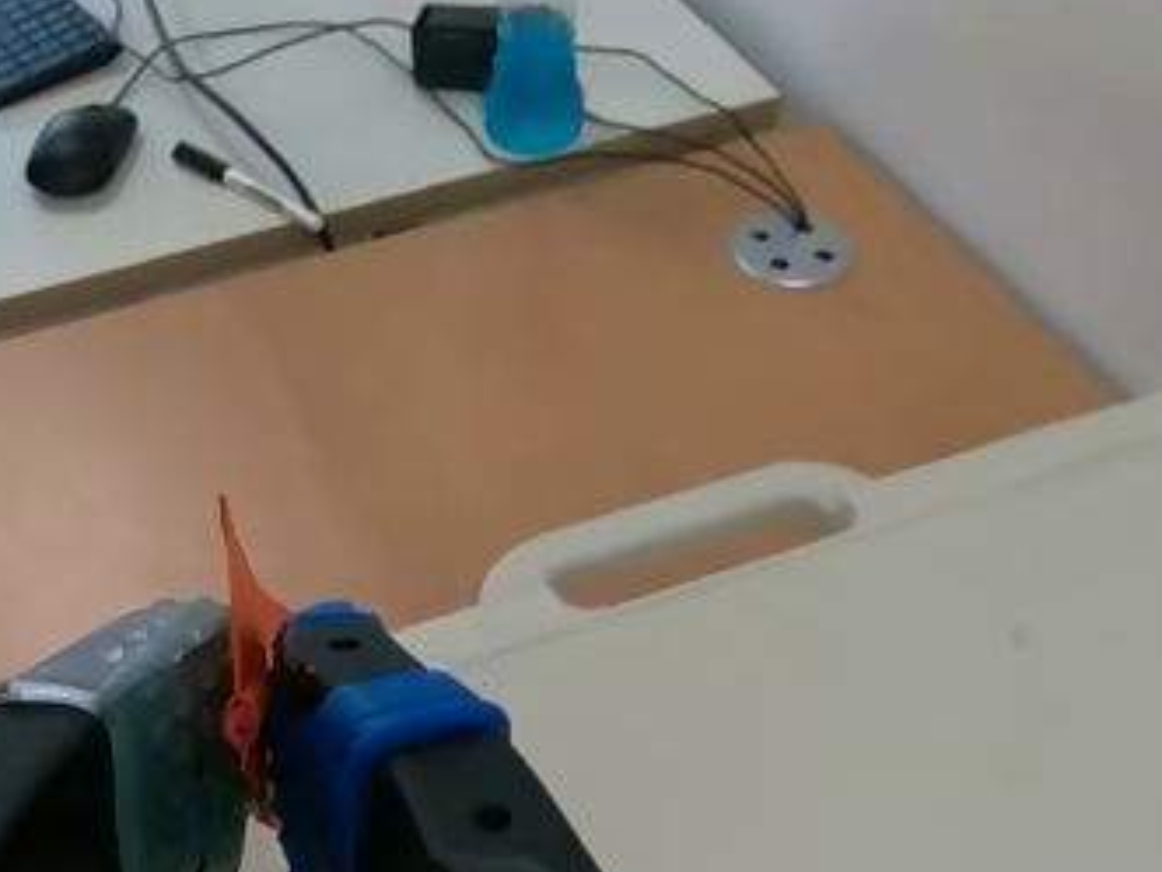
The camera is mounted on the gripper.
Input: Is the blue solution less than 3 cm wide from edge to edge?
Output: no
Input: From the camera's view, compared with the blue solution, is the keyboard at (1, 26) right or left?
Output: left
